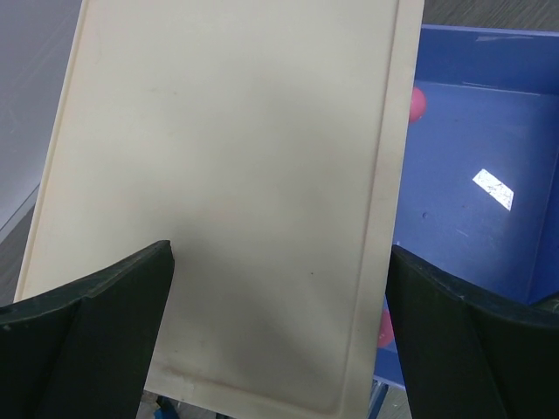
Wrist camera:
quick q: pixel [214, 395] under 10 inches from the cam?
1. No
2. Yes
2.
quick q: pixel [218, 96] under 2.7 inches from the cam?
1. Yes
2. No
2.
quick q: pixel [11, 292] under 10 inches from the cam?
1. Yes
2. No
2.
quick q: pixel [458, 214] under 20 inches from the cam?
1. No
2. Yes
2.
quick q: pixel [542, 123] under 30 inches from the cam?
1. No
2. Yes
2.
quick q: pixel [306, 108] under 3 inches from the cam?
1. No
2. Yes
1.
